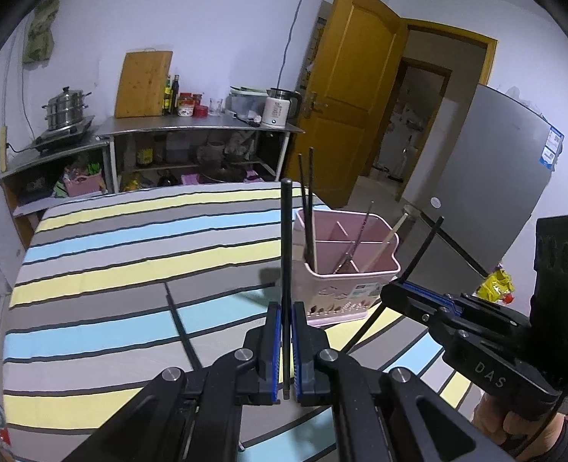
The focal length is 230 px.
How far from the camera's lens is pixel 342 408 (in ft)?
0.16

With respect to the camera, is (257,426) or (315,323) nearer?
(257,426)

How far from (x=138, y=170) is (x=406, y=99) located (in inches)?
147.52

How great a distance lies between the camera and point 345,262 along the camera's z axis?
309mm

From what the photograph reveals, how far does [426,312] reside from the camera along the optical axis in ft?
0.40

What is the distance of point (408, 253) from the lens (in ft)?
3.79

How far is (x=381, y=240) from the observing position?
34.0cm

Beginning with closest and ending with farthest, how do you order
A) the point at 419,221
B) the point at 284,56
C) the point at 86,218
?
the point at 86,218, the point at 419,221, the point at 284,56

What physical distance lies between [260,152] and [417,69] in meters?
2.73

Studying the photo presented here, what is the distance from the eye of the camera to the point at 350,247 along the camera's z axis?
310 millimetres

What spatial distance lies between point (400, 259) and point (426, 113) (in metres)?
3.05

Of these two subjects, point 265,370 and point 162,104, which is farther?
point 162,104

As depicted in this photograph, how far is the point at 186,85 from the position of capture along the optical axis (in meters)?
1.22

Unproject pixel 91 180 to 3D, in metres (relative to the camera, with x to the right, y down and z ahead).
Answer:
(-0.958, -0.273, 0.851)

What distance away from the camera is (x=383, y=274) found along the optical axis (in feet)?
0.95

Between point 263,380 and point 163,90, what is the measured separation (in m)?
1.57

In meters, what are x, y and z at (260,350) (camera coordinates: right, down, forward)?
(-0.009, 0.045, 0.081)

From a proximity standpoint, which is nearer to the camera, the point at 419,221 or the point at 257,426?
the point at 257,426

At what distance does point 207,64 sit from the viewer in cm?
119.0

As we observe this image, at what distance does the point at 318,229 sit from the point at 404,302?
0.21 m

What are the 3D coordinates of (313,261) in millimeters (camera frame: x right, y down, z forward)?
(35, 35, 273)

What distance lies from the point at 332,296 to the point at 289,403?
5.82 inches

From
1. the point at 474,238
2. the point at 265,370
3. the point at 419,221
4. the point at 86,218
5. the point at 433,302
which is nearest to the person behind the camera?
the point at 265,370
